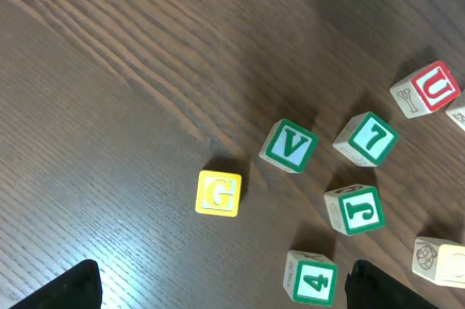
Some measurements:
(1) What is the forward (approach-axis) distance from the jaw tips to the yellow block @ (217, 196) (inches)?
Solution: Approx. 5.4 in.
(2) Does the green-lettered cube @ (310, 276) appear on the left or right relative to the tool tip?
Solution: Right for the green-lettered cube @ (310, 276).
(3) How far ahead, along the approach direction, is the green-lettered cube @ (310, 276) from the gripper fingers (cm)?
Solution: Looks like 11.4 cm.
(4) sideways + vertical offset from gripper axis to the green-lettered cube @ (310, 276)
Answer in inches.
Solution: Move 2.5 in right and 4.4 in down.
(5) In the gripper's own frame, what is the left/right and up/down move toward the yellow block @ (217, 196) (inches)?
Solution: The gripper should go 0.1 in left and 2.4 in down.
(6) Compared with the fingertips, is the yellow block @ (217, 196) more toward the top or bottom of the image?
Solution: The yellow block @ (217, 196) is nearer the top of the image than the fingertips.
